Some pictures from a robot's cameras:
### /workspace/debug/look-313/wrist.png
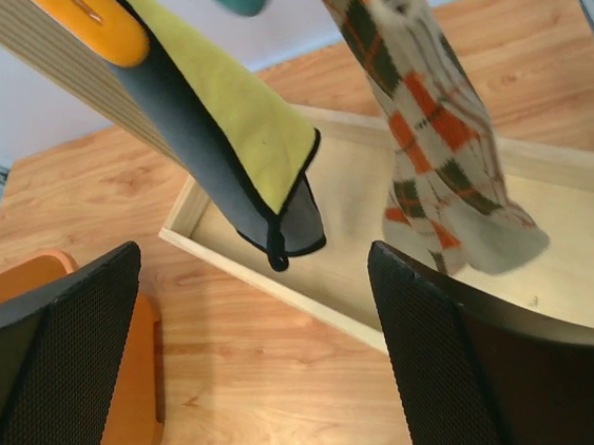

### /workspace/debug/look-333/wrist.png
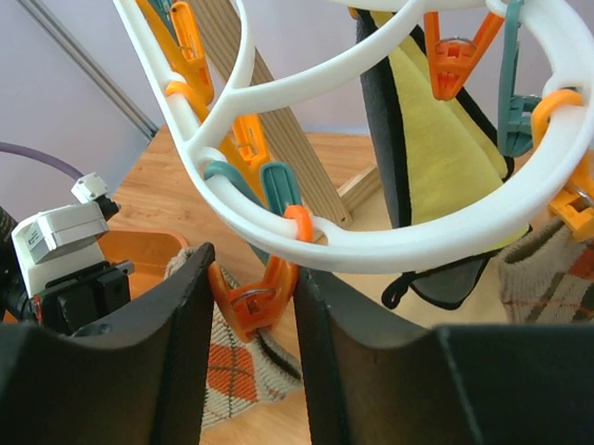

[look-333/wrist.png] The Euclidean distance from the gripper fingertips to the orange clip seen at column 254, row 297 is 26mm.
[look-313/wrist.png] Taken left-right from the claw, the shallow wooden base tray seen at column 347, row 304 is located 101mm right.
